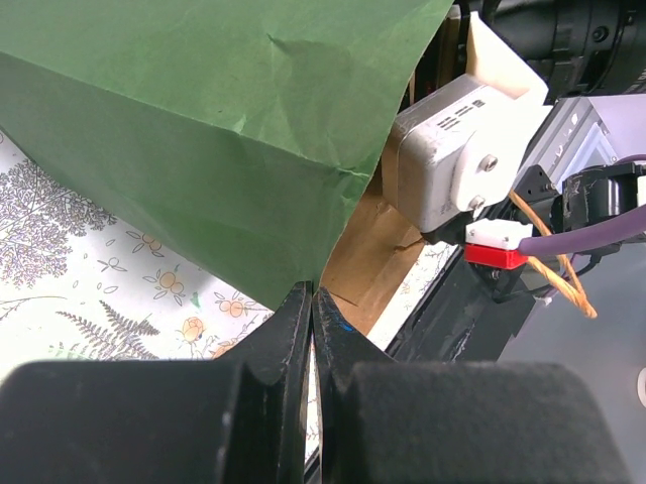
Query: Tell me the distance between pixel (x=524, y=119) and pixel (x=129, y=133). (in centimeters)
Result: About 14.1 cm.
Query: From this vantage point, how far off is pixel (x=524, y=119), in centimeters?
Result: The depth is 12.3 cm.
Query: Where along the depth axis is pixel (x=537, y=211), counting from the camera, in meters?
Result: About 0.461 m.
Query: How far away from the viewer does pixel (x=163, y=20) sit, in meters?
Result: Looks like 0.143 m.
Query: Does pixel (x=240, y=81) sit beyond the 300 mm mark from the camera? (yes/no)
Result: no
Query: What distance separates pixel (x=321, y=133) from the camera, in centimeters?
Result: Roughly 11.0 cm from the viewpoint.
